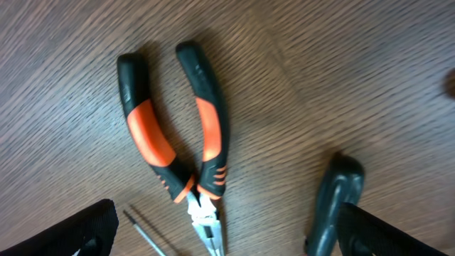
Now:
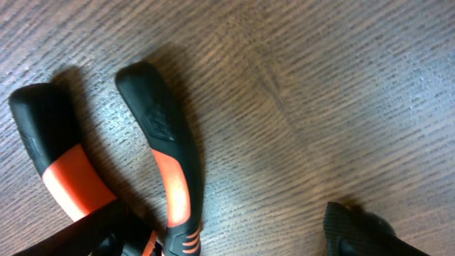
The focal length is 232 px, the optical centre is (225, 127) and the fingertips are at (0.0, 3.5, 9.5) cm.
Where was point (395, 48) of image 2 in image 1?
[365, 27]
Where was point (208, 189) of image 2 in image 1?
[233, 139]
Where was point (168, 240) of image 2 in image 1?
[203, 173]
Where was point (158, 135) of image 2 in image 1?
[201, 87]
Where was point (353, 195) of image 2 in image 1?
[344, 145]
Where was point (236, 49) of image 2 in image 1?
[253, 31]
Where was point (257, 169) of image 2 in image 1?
[269, 122]
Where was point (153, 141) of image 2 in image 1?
[197, 91]
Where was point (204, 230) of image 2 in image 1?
[228, 175]
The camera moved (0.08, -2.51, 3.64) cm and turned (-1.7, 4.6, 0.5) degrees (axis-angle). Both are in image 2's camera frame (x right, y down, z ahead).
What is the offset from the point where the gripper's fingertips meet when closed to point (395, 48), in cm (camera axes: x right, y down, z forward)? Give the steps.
In image 1: (365, 27)
Lens distortion: small
With the camera's turn undone = (365, 27) rotated by (1.7, -4.6, -0.5) degrees = (341, 22)
Shift in x = 341 − 395 = -54 px
Pixels from centre = 341 − 225 = 116 px
Depth = (focal length × move right − pixels from centre × move ahead) / shift = (232 × 0.08 − 116 × 3.64) / (-54) = (18.56 − 422.24) / (-54) = -403.68 / (-54) = 7.5 cm
Right of the camera = (x − centre x) × depth / focal length = (395 − 225) × 7.5 / 232 = 5.5 cm
Down from the camera = (y − centre y) × depth / focal length = (48 − 127) × 7.5 / 232 = -2.6 cm
Offset = (right, down, depth) − fingertips = (5.5, -2.6, 7.5) − (0.0, 3.5, 9.5) = (5.5, -6.1, -2.0) cm
Between the fingers? no
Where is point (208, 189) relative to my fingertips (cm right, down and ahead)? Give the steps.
In image 1: (233, 139)
Lens distortion: small
With the camera's turn undone = (233, 139) rotated by (1.7, -4.6, -0.5) degrees = (214, 132)
Shift in y = 132 − 189 = -57 px
Pixels from centre = 132 − 127 = 5 px
Depth = (focal length × move down − pixels from centre × move ahead) / shift = (232 × (-2.51) − 5 × 3.64) / (-57) = (-582.32 − 18.2) / (-57) = -600.52 / (-57) = 10.5 cm
Right of the camera = (x − centre x) × depth / focal length = (208 − 225) × 10.5 / 232 = -0.8 cm
Down from the camera = (y − centre y) × depth / focal length = (189 − 127) × 10.5 / 232 = 2.8 cm
Offset = (right, down, depth) − fingertips = (-0.8, 2.8, 10.5) − (0.0, 3.5, 9.5) = (-0.8, -0.7, 1.0) cm
Between the fingers? maybe
